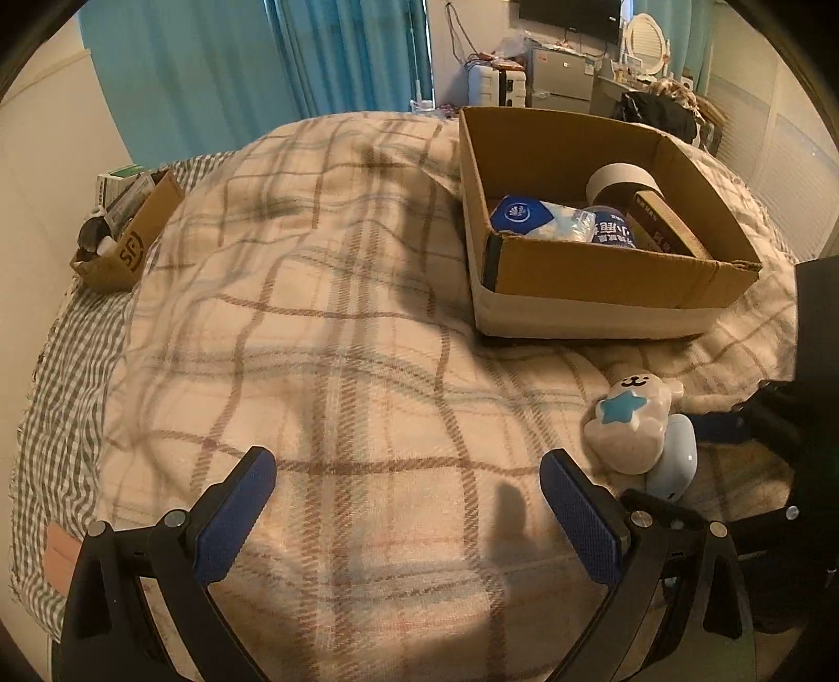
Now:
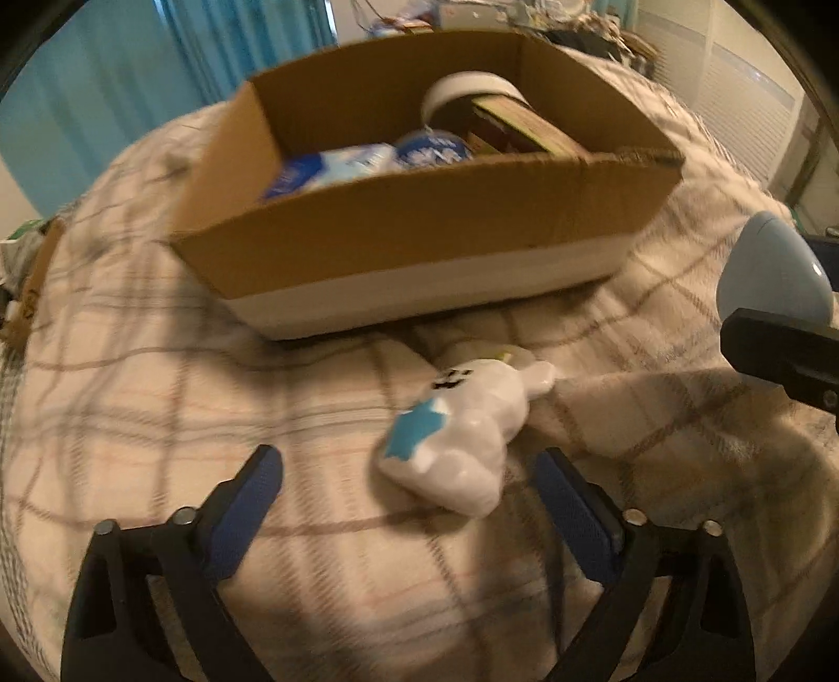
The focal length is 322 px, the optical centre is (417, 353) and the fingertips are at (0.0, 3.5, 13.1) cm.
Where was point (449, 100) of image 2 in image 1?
[616, 184]
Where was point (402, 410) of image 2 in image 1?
[592, 401]
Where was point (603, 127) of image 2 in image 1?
[712, 229]
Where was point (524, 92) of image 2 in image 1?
[659, 186]
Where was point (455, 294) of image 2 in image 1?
[620, 328]
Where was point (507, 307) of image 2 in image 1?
[641, 346]
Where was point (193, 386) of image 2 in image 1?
[452, 356]
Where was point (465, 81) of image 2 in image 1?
[628, 172]
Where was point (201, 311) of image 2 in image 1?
[426, 294]
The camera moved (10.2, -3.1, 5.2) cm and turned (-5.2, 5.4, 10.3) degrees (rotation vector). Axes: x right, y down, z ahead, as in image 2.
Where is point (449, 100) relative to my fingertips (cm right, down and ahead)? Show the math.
Match in image 1: (616, 184)
Lens distortion: too large to triangulate
Estimated depth ≈ 15.9 cm
Right of the camera ≈ 2.0 cm
Down from the camera ≈ -16.2 cm
From the fingertips = (right, down, depth) − fingertips = (2.0, -16.2, 15.9) − (0.0, 3.5, 13.1) = (2.0, -19.7, 2.8) cm
If I closed now, would that point be between the fingertips? no
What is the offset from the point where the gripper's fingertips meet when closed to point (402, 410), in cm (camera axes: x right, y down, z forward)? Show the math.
Match in image 1: (592, 401)
Lens distortion: too large to triangulate
Estimated depth ≈ 13.9 cm
Right of the camera = (x − centre x) × depth / focal length = (402 − 417) × 13.9 / 322 = -0.6 cm
Down from the camera = (y − centre y) × depth / focal length = (410 − 353) × 13.9 / 322 = 2.5 cm
From the fingertips = (right, down, depth) − fingertips = (-0.6, 2.5, 13.9) − (0.0, 3.5, 13.1) = (-0.6, -1.0, 0.8) cm
If I closed now, would that point be between the fingertips? maybe
